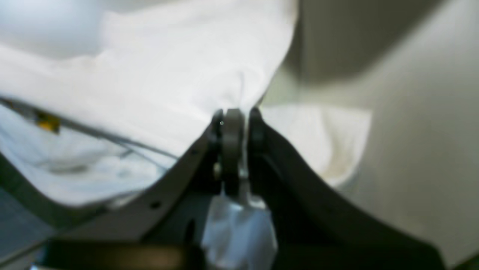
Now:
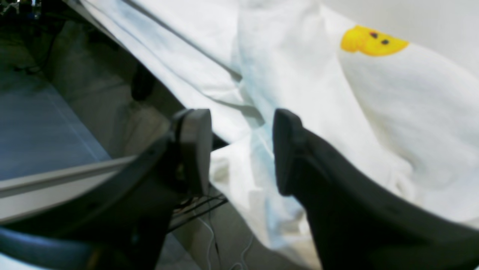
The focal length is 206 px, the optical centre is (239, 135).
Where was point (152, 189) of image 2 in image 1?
on the gripper
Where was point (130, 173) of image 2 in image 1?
on the gripper
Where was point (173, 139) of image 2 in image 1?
on the gripper
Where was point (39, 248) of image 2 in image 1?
on the gripper
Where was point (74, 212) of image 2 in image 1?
on the gripper
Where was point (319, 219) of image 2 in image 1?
on the gripper
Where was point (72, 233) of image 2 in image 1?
on the gripper
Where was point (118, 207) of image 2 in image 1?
on the gripper
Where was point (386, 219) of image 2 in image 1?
on the gripper
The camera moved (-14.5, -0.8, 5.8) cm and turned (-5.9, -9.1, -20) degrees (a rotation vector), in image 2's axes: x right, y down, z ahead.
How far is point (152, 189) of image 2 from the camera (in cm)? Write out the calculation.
Same point in image 1: it moves with the camera, so can't triangulate
Depth ≈ 7.2 cm
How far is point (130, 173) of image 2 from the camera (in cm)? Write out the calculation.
Same point in image 1: it moves with the camera, so can't triangulate
Depth ≈ 6.8 cm
